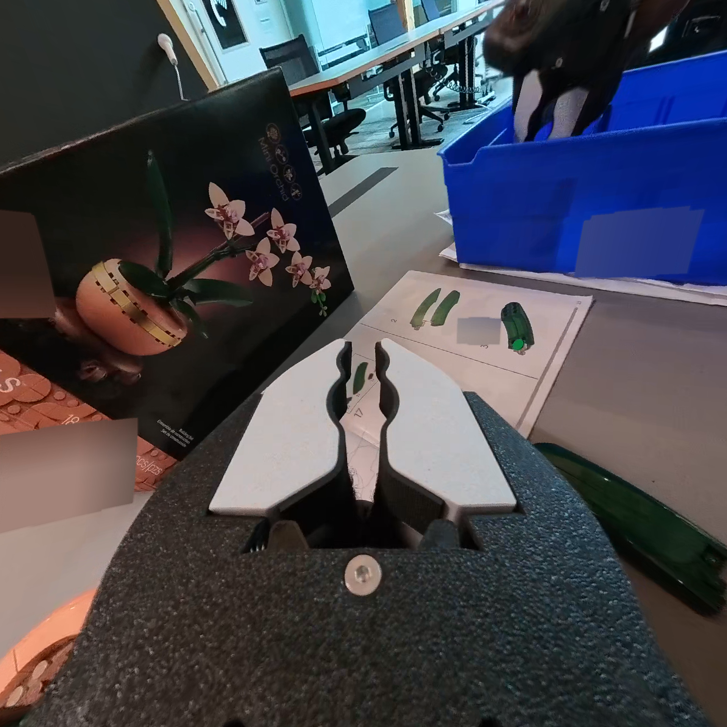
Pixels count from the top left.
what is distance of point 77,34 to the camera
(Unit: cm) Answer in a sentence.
The camera is separated from point 77,34 by 22.1 cm.
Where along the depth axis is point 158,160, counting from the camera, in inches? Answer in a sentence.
Seen from the camera, point 158,160 lies at a depth of 6.9 in.
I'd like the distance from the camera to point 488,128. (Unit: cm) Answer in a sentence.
Looking through the camera, point 488,128 is about 31.4 cm away.
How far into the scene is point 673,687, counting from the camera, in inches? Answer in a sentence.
The depth of point 673,687 is 1.6 in.
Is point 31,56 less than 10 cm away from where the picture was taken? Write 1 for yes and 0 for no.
0
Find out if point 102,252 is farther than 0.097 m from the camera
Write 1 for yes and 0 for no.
1
